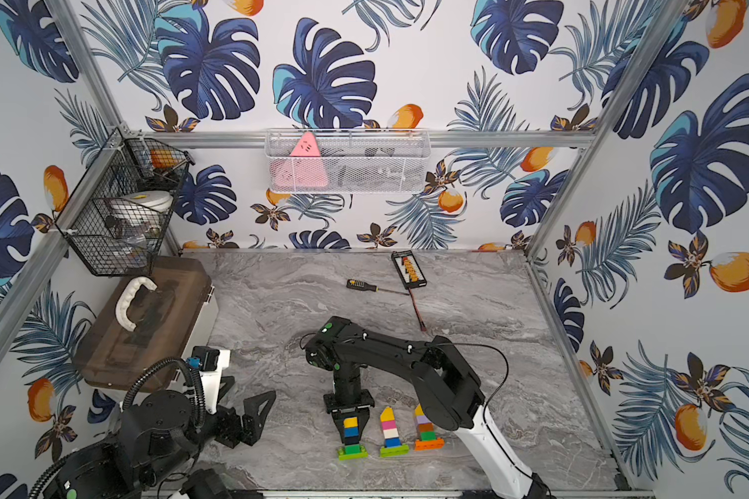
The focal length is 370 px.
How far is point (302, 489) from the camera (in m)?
0.80
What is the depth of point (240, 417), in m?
0.54
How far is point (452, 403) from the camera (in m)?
0.57
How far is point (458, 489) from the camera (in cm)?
79.5
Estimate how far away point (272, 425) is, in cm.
87.7
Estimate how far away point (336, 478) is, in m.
0.81
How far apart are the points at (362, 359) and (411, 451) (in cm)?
31.3
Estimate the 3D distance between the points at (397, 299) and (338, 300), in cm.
17.8
